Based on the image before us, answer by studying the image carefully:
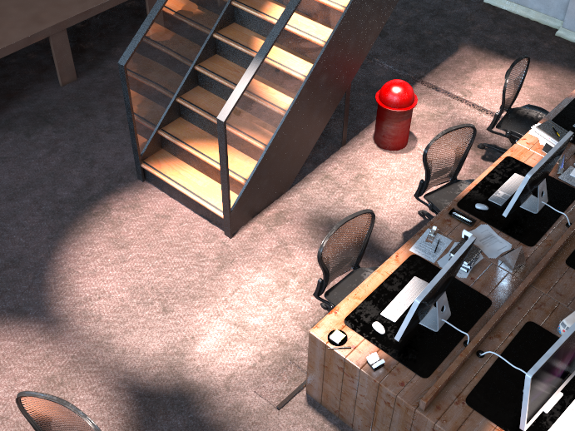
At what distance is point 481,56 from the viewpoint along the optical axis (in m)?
8.69

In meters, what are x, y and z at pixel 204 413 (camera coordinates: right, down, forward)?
(-0.58, 1.40, 5.28)

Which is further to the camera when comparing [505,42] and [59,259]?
[505,42]

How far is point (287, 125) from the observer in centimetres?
639

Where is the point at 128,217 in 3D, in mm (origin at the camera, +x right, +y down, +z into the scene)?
(-1414, 17, 6672)

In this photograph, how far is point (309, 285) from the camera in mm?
6122

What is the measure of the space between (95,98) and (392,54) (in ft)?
11.3

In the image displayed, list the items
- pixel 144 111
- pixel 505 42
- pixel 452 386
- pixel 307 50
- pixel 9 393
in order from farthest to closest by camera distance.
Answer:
1. pixel 505 42
2. pixel 144 111
3. pixel 307 50
4. pixel 9 393
5. pixel 452 386

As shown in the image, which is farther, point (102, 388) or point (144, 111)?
point (144, 111)

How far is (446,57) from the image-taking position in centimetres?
865

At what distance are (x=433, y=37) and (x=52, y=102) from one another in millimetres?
4506

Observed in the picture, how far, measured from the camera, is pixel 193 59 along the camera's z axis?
22.3ft

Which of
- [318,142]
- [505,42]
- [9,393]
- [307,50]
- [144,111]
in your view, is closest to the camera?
[9,393]

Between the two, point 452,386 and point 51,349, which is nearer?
point 452,386

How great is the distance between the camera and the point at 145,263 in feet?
20.6

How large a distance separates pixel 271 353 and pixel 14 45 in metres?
4.11

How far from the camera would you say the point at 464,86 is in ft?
27.0

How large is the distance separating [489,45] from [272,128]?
12.9ft

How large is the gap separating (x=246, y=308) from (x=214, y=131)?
1.75 m

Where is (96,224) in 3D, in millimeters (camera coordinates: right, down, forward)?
(-1681, 75, 6605)

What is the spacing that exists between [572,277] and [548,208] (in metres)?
0.71

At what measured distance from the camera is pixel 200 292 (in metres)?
6.07

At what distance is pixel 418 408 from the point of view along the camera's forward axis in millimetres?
4488
